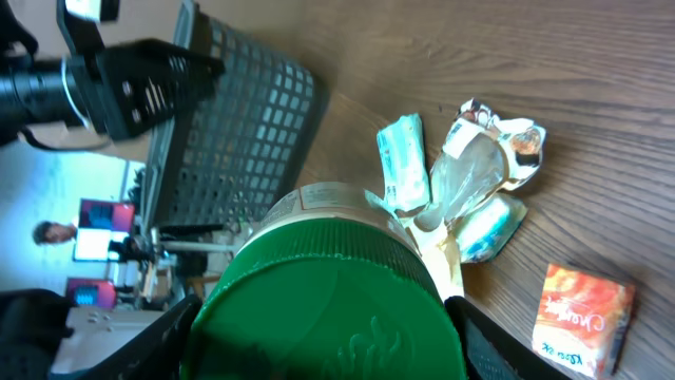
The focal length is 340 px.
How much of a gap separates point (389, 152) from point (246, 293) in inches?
16.24

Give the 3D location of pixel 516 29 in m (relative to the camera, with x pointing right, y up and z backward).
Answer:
(0.199, 0.174, -0.370)

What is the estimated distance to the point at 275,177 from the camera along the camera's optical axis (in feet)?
2.369

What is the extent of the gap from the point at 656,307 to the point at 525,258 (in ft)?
0.315

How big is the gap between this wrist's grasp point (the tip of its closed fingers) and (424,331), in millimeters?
30

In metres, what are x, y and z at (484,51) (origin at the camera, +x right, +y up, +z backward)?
(0.176, 0.161, -0.399)

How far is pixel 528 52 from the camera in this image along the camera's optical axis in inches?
13.92

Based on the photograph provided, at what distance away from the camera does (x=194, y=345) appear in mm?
75

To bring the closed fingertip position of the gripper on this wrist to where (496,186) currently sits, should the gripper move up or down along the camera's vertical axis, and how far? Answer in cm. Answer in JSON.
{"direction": "up", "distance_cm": 3.7}

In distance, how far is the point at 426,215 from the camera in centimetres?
39.8

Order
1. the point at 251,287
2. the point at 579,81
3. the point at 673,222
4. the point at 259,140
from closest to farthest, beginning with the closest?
the point at 251,287 → the point at 673,222 → the point at 579,81 → the point at 259,140

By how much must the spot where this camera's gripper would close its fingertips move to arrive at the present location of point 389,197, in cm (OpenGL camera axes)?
(7.5, 2.2, -37.0)

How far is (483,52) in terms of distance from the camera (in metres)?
0.401

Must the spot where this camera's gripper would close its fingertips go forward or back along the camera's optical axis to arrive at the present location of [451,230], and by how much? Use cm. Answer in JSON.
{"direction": "forward", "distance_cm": 22.6}

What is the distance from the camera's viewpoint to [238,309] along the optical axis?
0.233ft

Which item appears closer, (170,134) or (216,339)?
(216,339)

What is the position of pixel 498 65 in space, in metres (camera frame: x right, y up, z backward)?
(0.184, 0.137, -0.381)

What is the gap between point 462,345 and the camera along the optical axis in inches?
3.11

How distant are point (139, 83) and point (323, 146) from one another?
442 millimetres

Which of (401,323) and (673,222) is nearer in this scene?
(401,323)

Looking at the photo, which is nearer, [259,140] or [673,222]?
[673,222]

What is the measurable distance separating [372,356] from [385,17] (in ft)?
1.977

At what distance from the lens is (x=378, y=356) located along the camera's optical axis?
0.073 m

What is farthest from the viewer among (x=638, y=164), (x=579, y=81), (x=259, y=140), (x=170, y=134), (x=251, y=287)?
(x=259, y=140)

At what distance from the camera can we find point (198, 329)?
7.3cm

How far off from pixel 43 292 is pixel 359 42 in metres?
0.601

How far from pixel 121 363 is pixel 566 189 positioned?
348 millimetres
